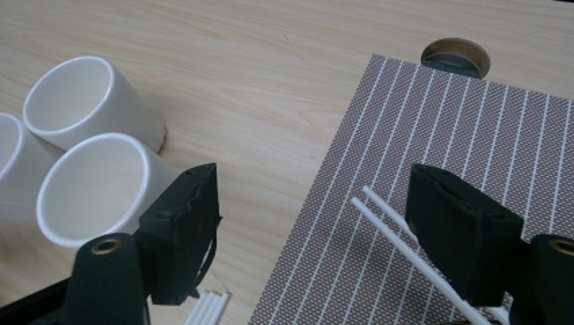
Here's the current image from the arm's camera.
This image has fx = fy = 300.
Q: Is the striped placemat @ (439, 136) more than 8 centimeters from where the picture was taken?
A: yes
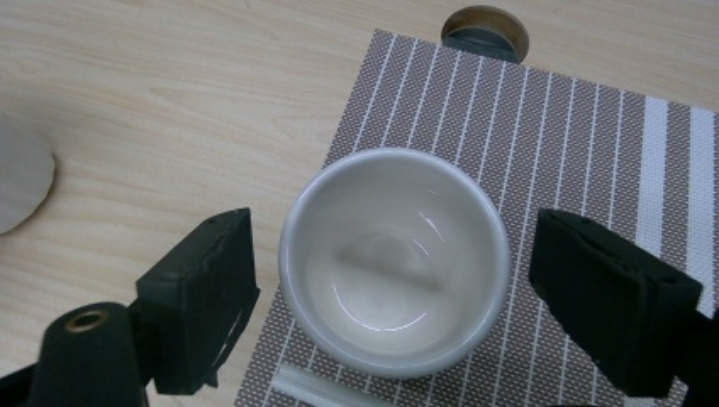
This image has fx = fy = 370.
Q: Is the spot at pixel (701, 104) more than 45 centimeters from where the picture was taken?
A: no
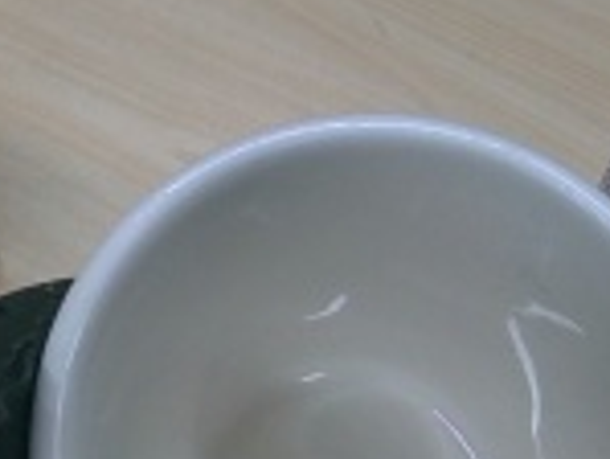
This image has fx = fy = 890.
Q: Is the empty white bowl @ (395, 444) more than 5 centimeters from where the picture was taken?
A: yes
